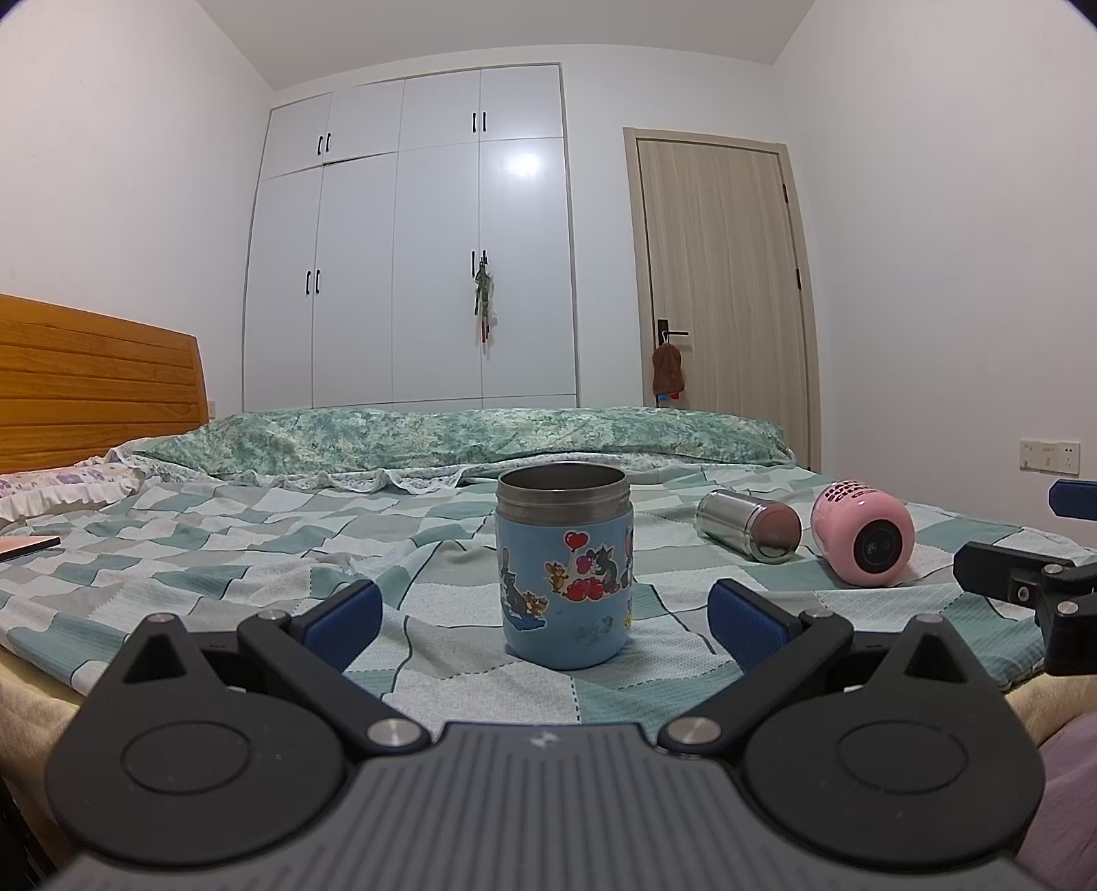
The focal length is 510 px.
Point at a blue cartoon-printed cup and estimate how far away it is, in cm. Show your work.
Pixel: (566, 569)
Opposite edges: (498, 570), (632, 560)
Apparent size = sqrt((632 - 498)**2 + (570 - 560)**2) = 134 px
True size ~ 7.6 cm
Distance from the camera = focal length * true size / apparent size = 510 * 7.6 / 134 = 28.9 cm
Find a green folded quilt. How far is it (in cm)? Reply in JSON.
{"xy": [446, 436], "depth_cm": 118.4}
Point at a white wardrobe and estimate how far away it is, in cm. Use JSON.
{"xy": [412, 261], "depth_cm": 224.4}
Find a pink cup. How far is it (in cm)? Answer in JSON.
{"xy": [862, 533], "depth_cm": 34.7}
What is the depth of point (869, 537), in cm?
34.5
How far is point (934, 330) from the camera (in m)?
1.425
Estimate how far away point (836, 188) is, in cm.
189.4
